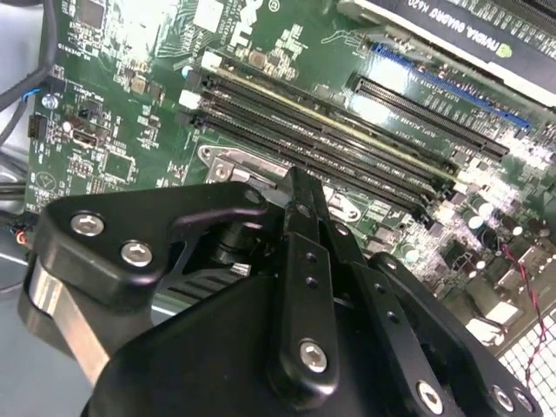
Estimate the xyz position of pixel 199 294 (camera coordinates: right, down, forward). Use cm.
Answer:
(-5.4, 6.1, 23.9)

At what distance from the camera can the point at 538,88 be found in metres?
0.110

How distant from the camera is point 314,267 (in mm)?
89

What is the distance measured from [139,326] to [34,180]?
193mm

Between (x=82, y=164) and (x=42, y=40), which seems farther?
(x=82, y=164)

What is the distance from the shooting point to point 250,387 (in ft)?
0.197

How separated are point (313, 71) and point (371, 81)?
3.0 centimetres

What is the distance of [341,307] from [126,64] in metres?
0.164

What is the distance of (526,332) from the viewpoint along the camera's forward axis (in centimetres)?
20.2

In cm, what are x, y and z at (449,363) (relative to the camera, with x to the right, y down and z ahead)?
(4.7, 4.2, 9.2)

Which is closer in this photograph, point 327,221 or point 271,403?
point 271,403

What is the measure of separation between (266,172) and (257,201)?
0.091m

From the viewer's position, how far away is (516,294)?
215 mm

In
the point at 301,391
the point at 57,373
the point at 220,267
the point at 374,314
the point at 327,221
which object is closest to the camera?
the point at 301,391

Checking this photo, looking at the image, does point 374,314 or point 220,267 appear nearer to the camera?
point 374,314

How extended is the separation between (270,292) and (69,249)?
45 mm

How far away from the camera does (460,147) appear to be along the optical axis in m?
0.190

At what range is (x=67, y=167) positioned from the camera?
206mm

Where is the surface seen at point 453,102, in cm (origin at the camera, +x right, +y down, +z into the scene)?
(9.4, -5.5, 18.1)

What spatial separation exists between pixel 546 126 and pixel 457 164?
0.048 metres

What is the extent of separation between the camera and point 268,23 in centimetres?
16.7

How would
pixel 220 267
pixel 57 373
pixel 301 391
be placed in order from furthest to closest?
1. pixel 57 373
2. pixel 220 267
3. pixel 301 391

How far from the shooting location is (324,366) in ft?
0.204
